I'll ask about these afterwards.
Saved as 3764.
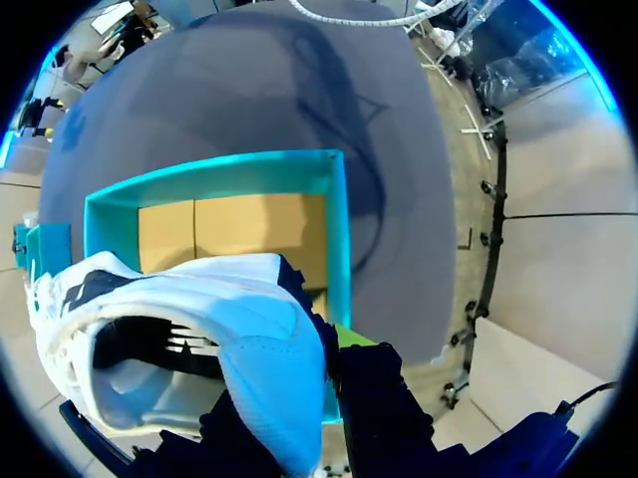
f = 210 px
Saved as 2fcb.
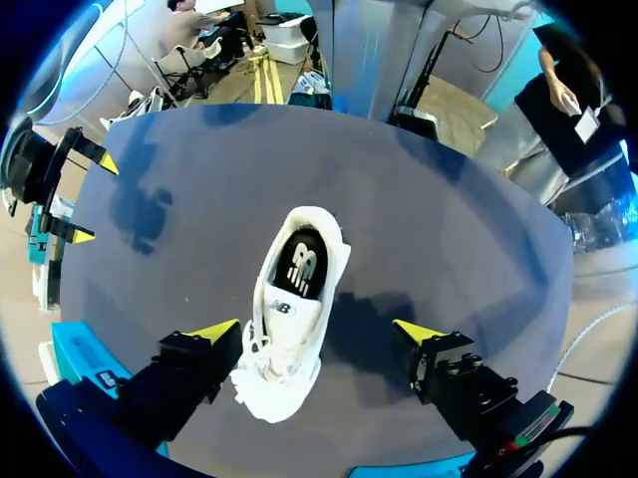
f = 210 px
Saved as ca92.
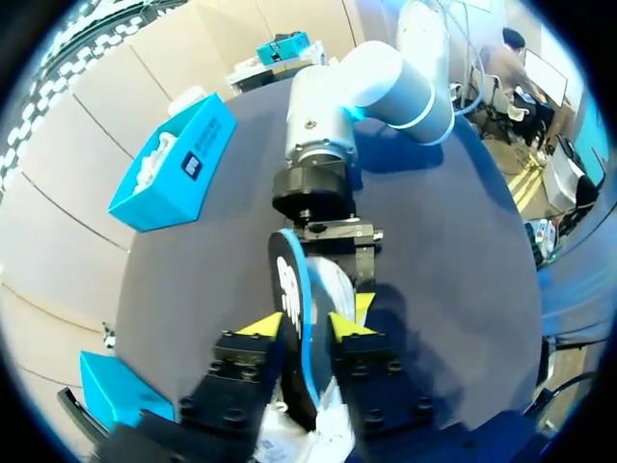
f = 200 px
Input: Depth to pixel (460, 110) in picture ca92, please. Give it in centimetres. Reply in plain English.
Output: Along the camera's viewing axis, pixel (460, 110) in picture ca92 is 31.2 cm out.
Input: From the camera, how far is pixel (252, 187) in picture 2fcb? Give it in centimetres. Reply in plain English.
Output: The photo places pixel (252, 187) in picture 2fcb at a depth of 31.9 cm.
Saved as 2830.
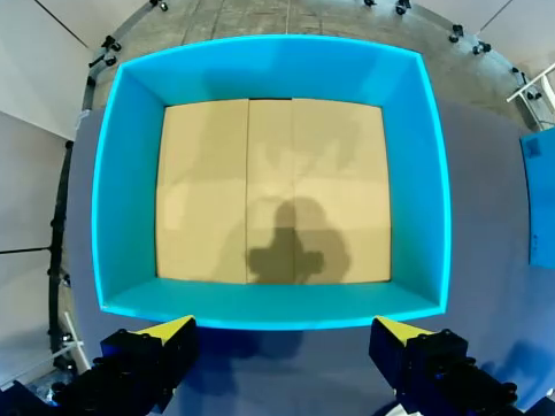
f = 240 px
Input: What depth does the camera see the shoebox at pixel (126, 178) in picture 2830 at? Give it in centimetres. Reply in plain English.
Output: The shoebox at pixel (126, 178) in picture 2830 has a depth from the camera of 27.0 cm.
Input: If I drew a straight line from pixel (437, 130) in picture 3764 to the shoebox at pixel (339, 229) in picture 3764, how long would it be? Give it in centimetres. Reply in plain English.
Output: A straight line from pixel (437, 130) in picture 3764 to the shoebox at pixel (339, 229) in picture 3764 would be 32.5 cm long.
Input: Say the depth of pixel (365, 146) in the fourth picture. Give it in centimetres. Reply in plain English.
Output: The photo places pixel (365, 146) in the fourth picture at a depth of 34.2 cm.
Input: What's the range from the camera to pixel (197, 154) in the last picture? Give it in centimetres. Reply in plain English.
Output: Pixel (197, 154) in the last picture is at a depth of 34.9 cm.
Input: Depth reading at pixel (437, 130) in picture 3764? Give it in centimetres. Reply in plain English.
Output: Pixel (437, 130) in picture 3764 has a depth from the camera of 31.6 cm.
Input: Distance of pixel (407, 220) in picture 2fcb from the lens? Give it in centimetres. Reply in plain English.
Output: Relative to the camera, pixel (407, 220) in picture 2fcb sits at a depth of 30.0 cm.
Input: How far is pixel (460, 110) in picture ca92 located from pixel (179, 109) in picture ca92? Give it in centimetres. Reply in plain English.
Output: The 3D distance between pixel (460, 110) in picture ca92 and pixel (179, 109) in picture ca92 comes to 234.1 cm.
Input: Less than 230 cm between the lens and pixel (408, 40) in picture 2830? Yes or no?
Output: Yes
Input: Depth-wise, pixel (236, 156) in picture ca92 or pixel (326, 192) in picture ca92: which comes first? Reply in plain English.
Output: Of pixel (236, 156) in picture ca92 and pixel (326, 192) in picture ca92, nearest the camera position is pixel (326, 192) in picture ca92.
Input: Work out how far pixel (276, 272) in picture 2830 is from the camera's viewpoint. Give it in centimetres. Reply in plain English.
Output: Along the camera's viewing axis, pixel (276, 272) in picture 2830 is 33.2 cm out.
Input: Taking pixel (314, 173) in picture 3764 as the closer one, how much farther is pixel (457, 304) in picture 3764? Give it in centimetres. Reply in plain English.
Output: Depth-wise, pixel (457, 304) in picture 3764 exceeds pixel (314, 173) in picture 3764 by 93.6 cm.
